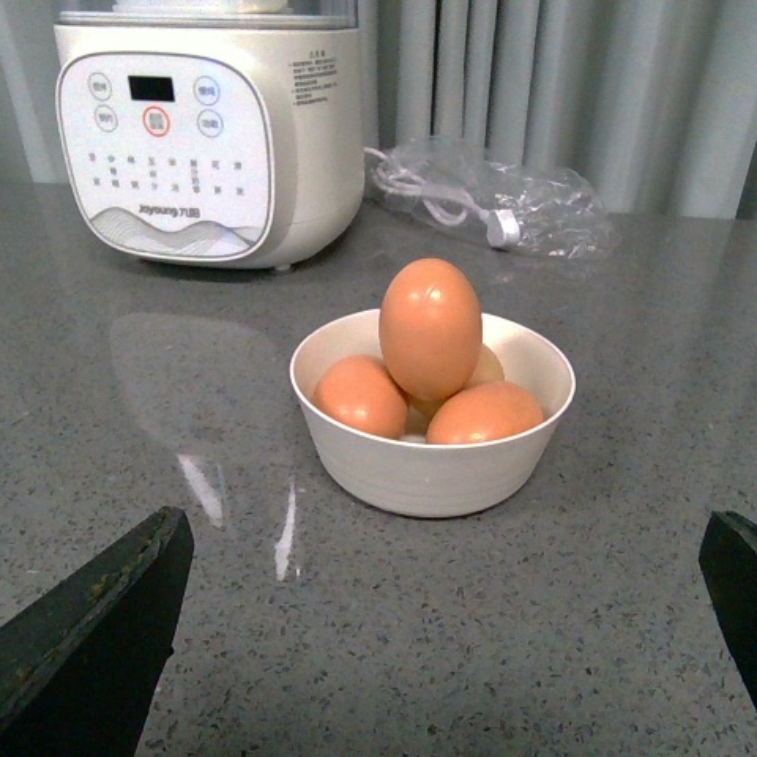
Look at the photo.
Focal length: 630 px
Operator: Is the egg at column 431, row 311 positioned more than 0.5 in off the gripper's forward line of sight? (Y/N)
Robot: Y
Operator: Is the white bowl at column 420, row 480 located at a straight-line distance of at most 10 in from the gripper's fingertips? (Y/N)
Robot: Y
